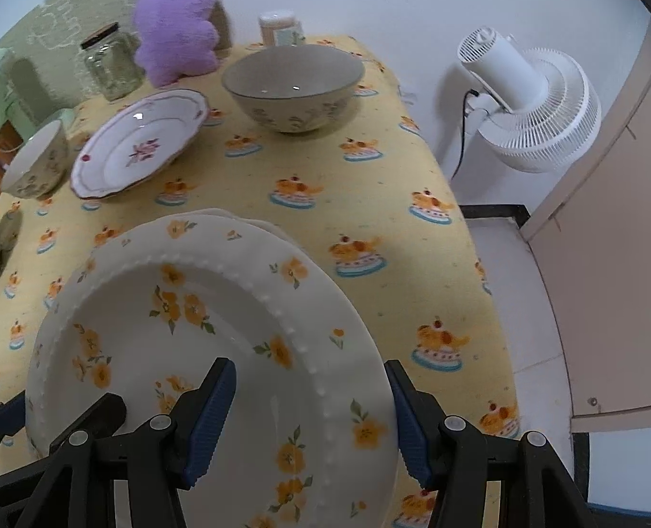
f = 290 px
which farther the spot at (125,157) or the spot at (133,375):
the spot at (125,157)
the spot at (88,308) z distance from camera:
11.9 cm
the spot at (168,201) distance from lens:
24.3 cm
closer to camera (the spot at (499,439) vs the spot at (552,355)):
the spot at (499,439)
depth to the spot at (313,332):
10.4 cm
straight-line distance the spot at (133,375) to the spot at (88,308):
4.5 cm
